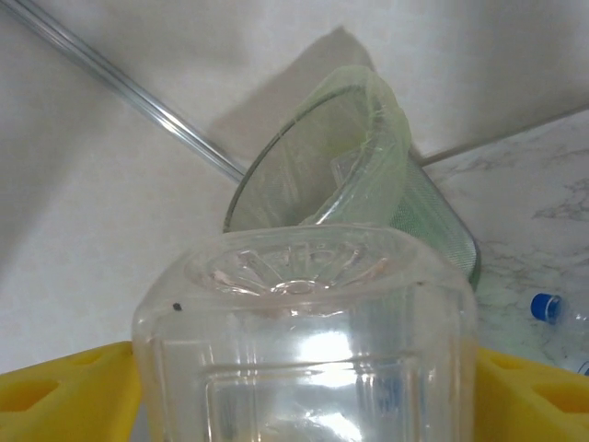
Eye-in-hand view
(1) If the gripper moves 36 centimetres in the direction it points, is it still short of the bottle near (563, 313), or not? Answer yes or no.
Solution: No
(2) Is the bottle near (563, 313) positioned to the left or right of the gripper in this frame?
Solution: Right, as far as I can tell.
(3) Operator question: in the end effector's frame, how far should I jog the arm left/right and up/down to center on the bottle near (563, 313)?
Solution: It's 28.6 centimetres to the right and 17.6 centimetres down.
